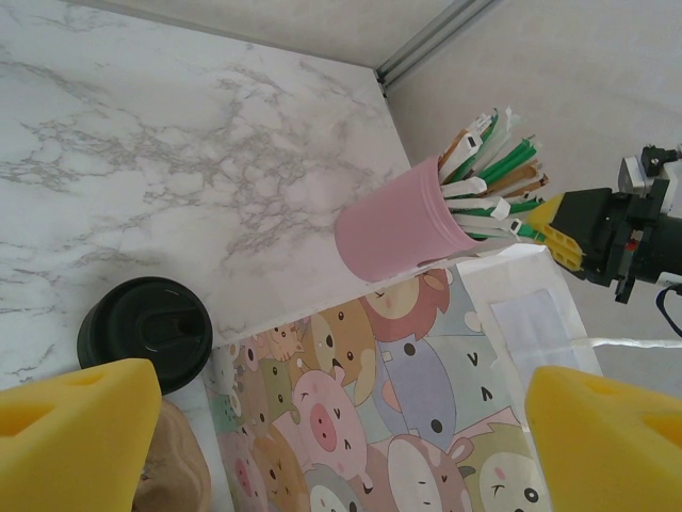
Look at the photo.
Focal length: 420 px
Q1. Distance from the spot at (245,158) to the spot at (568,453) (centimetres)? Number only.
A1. 44

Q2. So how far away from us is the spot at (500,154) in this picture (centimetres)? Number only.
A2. 45

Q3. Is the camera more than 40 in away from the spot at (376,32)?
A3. nope

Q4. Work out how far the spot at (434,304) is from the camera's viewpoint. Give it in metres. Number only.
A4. 0.19

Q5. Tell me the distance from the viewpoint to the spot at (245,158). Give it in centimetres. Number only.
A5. 47

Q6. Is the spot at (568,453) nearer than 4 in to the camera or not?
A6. yep

